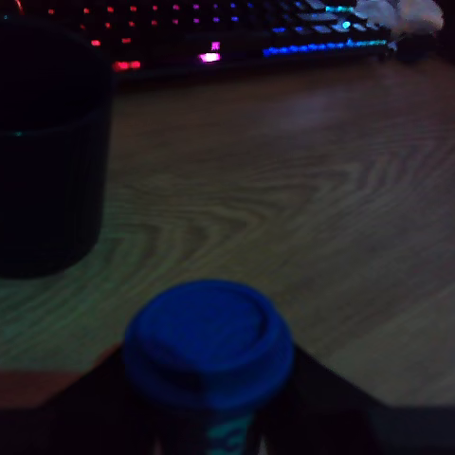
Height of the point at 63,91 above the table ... 67 millimeters
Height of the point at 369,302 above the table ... 0 millimeters
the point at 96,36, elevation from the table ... 36 millimeters
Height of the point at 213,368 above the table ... 127 millimeters
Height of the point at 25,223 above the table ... 45 millimeters
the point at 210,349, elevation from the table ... 125 millimeters
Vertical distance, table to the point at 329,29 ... 36 millimeters
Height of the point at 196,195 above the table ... 0 millimeters
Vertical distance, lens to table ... 201 millimeters
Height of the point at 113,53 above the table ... 32 millimeters
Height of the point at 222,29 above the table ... 38 millimeters
